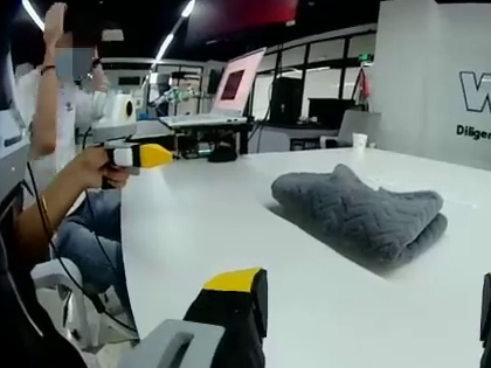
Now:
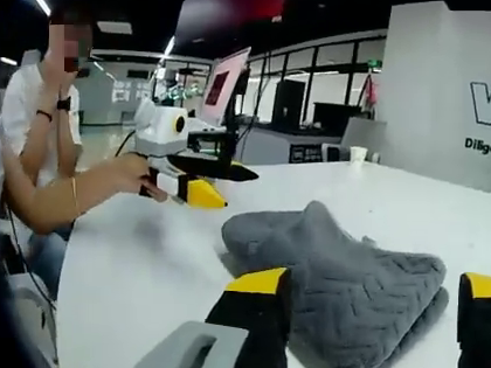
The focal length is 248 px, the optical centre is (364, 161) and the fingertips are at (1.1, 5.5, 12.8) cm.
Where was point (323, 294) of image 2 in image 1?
[364, 206]
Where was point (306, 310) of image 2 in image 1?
[354, 216]
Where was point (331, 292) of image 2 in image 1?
[370, 204]
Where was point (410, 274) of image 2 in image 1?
[417, 200]
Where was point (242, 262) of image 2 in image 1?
[294, 203]
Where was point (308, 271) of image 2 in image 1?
[351, 196]
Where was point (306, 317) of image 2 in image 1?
[355, 221]
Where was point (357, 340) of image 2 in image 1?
[391, 228]
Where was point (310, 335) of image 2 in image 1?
[358, 232]
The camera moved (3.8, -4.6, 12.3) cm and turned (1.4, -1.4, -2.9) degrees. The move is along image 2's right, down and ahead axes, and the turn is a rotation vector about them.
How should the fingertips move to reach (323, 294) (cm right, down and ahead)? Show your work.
Match in image 1: (364, 206)
Lens distortion: too large to triangulate
Estimated depth ≈ 17.9 cm
Right of the camera ≈ -3.4 cm
Down from the camera ≈ 10.9 cm
From the fingertips = (right, down, depth) - fingertips = (-3.4, 10.9, 17.9) - (1.1, 5.5, 12.8) = (-4.5, 5.4, 5.1) cm
Between the fingers? no
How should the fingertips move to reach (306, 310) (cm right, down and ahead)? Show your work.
Match in image 1: (354, 216)
Lens distortion: too large to triangulate
Estimated depth ≈ 17.0 cm
Right of the camera ≈ -4.7 cm
Down from the camera ≈ 12.0 cm
From the fingertips = (right, down, depth) - fingertips = (-4.7, 12.0, 17.0) - (1.1, 5.5, 12.8) = (-5.8, 6.5, 4.2) cm
Between the fingers? no
